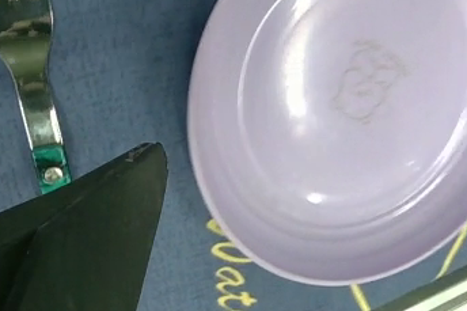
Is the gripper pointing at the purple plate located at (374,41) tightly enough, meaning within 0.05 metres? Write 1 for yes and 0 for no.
0
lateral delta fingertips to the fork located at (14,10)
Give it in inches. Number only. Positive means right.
-4.4
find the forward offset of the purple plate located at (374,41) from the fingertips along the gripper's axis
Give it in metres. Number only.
0.108
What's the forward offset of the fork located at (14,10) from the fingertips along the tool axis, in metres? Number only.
0.064
